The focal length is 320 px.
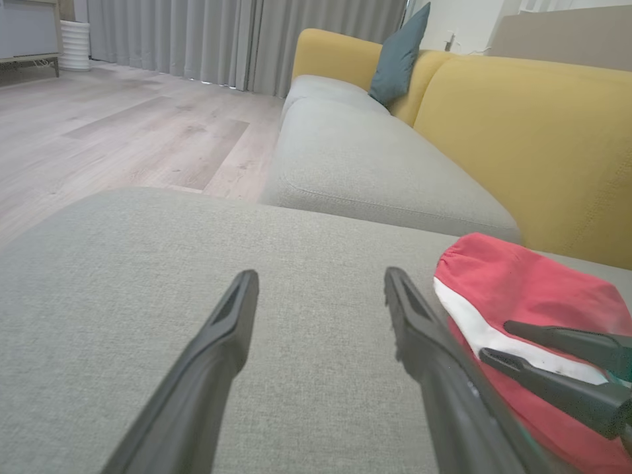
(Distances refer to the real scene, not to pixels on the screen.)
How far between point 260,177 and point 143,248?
121.6 centimetres

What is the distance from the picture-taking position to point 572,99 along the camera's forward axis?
0.689m

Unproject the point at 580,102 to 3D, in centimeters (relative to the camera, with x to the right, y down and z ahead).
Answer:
(55.4, -28.3, 66.3)

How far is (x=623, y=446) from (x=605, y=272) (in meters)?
0.416

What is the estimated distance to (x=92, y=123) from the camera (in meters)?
1.670

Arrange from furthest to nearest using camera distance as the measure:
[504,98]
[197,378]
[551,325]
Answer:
[504,98] → [551,325] → [197,378]

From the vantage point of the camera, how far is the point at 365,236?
1.359ft

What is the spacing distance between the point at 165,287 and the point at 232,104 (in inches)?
109.40

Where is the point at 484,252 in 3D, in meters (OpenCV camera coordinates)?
(0.149, 0.014, 0.283)

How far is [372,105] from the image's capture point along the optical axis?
1.673 meters

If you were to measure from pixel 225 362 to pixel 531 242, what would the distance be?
2.655ft

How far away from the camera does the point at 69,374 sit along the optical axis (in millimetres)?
192

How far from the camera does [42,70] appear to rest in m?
2.462

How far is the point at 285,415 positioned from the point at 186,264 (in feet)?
0.551

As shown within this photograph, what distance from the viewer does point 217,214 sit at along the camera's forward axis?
1.305ft

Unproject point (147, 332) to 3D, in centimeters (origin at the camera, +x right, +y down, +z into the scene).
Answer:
(-11.9, 6.8, 22.6)

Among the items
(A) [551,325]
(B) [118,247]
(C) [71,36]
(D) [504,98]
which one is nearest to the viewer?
(A) [551,325]

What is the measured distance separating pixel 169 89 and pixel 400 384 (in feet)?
10.325

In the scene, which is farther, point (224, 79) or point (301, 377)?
point (224, 79)

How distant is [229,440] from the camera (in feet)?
0.576

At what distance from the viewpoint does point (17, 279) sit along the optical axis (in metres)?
0.255

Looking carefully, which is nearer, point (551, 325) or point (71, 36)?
point (551, 325)

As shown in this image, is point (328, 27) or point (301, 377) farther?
point (328, 27)
